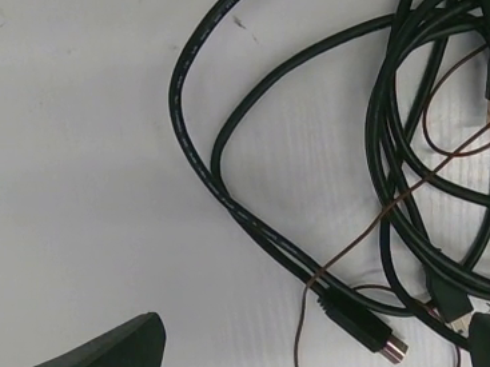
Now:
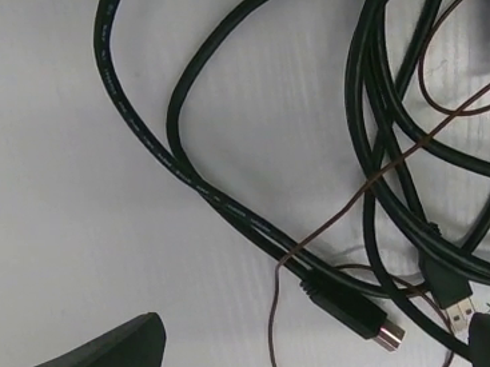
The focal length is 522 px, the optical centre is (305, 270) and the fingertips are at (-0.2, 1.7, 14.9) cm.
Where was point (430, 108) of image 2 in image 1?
[432, 151]
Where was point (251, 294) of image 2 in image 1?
[280, 314]
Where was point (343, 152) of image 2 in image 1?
[359, 189]
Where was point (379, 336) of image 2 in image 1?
[385, 349]
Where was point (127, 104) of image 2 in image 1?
[188, 141]
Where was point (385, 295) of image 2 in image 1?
[394, 313]
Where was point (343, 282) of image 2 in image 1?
[357, 300]
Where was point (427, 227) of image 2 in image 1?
[433, 248]
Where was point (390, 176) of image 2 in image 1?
[401, 206]
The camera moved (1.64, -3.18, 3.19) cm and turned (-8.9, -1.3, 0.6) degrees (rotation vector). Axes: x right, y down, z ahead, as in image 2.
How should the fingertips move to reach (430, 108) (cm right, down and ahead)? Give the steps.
In image 1: (432, 151)
Lens distortion: small
Without the rotation = (432, 151) rotated by (8.9, 1.3, -0.6) degrees = (450, 59)
Shift in y = 59 - 108 = -49 px
Pixels from centre = 59 - 270 = -211 px
Depth = (focal length * move down - pixels from centre * move ahead) / shift = (522 * (-3.18) - (-211) * 3.19) / (-49) = (-1659.96 - (-673.09)) / (-49) = -986.87 / (-49) = 20.1 cm
Right of the camera = (x - centre x) * depth / focal length = (430 - 305) * 20.1 / 522 = 4.8 cm
Down from the camera = (y - centre y) * depth / focal length = (108 - 270) * 20.1 / 522 = -6.2 cm
Offset = (right, down, depth) - fingertips = (4.8, -6.2, 20.1) - (-0.2, 1.7, 14.9) = (5.0, -7.9, 5.2) cm
Would closing now pinch that exact spot? no
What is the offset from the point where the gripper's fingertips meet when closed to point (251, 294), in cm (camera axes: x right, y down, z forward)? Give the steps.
In image 1: (280, 314)
Lens distortion: small
Without the rotation = (280, 314) rotated by (8.9, 1.3, -0.6) degrees = (292, 233)
Shift in y = 233 - 294 = -61 px
Pixels from centre = 233 - 270 = -37 px
Depth = (focal length * move down - pixels from centre * move ahead) / shift = (522 * (-3.18) - (-37) * 3.19) / (-61) = (-1659.96 - (-118.03)) / (-61) = -1541.93 / (-61) = 25.3 cm
Right of the camera = (x - centre x) * depth / focal length = (251 - 305) * 25.3 / 522 = -2.6 cm
Down from the camera = (y - centre y) * depth / focal length = (294 - 270) * 25.3 / 522 = 1.2 cm
Offset = (right, down, depth) - fingertips = (-2.6, 1.2, 25.3) - (-0.2, 1.7, 14.9) = (-2.4, -0.5, 10.4) cm
Would closing now pinch that exact spot? no
